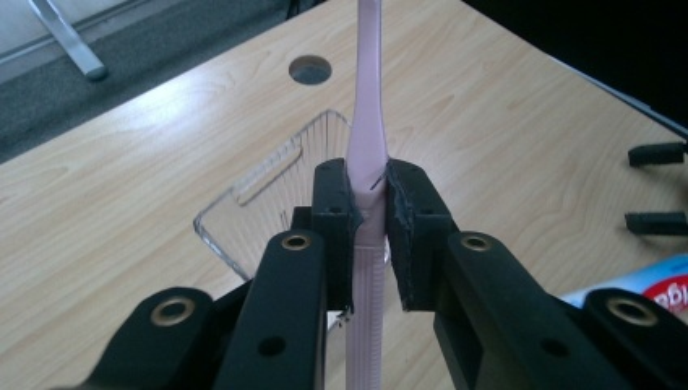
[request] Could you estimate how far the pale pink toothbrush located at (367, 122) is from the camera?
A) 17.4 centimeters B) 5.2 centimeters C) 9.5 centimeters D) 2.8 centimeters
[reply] C) 9.5 centimeters
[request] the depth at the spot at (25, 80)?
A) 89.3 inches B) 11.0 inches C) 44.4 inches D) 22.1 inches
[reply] C) 44.4 inches
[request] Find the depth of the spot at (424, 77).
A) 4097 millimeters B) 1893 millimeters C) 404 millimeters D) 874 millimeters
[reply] C) 404 millimeters
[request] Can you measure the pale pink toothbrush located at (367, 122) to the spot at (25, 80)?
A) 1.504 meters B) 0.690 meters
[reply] A) 1.504 meters
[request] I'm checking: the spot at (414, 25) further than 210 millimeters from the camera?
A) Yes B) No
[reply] A) Yes
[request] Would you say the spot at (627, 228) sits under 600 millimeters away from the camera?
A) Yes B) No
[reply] A) Yes
